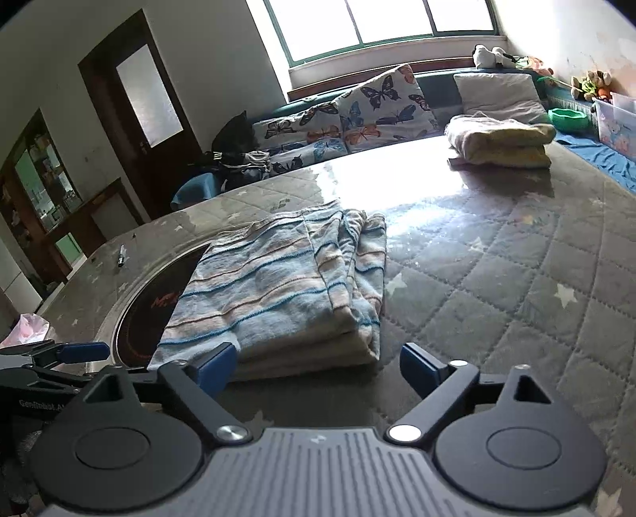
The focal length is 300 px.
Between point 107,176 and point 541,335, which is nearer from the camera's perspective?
point 541,335

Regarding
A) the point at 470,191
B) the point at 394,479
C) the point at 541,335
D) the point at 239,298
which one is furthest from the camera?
the point at 470,191

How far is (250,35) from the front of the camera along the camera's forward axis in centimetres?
149.6

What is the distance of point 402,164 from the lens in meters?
0.43

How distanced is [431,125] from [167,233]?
1.62 m

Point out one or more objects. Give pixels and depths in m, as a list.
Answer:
- folded light-blue striped cloth (286,294): 0.216 m

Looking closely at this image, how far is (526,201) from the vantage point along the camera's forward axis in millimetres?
261

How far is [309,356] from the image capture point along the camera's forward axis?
18.1 cm

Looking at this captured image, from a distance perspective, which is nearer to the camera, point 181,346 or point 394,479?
point 394,479

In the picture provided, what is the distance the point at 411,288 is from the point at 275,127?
1.81 m

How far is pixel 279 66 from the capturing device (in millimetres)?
1826

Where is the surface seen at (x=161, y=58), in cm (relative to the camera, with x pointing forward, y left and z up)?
(155.8, 119.0, 165.0)

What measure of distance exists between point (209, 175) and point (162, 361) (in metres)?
1.49

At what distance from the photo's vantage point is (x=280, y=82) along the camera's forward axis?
68.81 inches

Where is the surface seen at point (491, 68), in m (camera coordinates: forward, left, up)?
(1.371, -1.175, 1.396)

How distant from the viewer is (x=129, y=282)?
42.8 centimetres

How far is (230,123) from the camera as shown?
70.02 inches

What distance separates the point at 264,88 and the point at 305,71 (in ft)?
2.06
